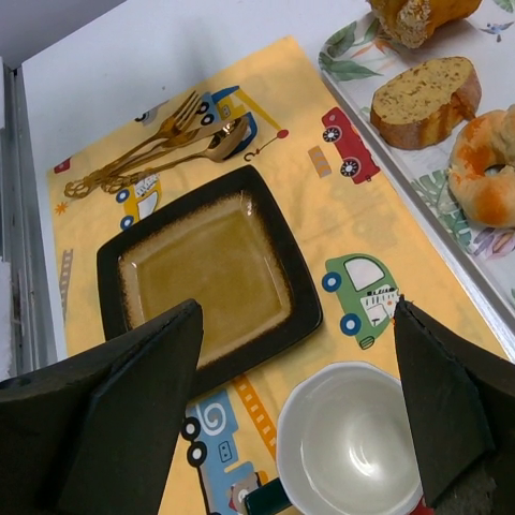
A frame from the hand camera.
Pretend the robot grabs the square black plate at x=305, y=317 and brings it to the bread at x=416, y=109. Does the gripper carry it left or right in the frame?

Right.

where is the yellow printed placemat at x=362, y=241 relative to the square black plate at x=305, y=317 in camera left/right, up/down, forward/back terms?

51 millimeters right, 64 millimeters up, 38 millimeters forward.

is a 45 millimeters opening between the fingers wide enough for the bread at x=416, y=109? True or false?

False.

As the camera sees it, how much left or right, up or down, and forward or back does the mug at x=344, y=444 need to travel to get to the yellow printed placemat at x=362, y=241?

26 millimeters right, 123 millimeters up, 146 millimeters forward.

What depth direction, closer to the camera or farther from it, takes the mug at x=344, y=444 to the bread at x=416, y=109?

Farther.

